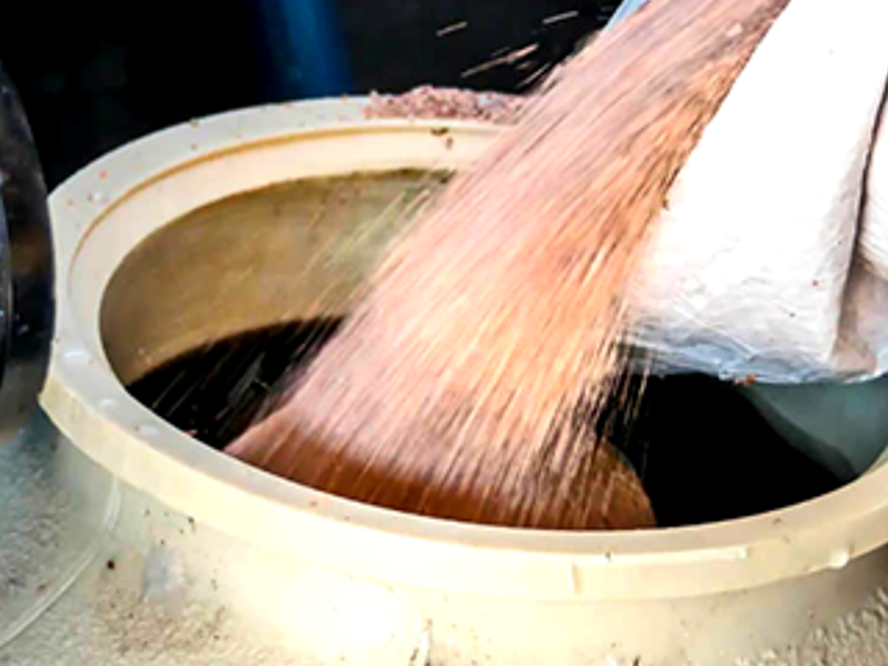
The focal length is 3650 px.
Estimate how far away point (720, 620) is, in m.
0.72
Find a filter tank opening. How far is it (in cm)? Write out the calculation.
Location: (309, 276)
Edges: (126, 265), (847, 475)
Span in pixels = √((847 − 126)² + (475 − 265)²) = 751 px
Actual span ≈ 17.2 cm
Depth = focal length × actual span / span in pixels = 3650 × 17.2 / 751 = 83.6 cm
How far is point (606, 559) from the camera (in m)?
0.69
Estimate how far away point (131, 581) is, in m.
0.73
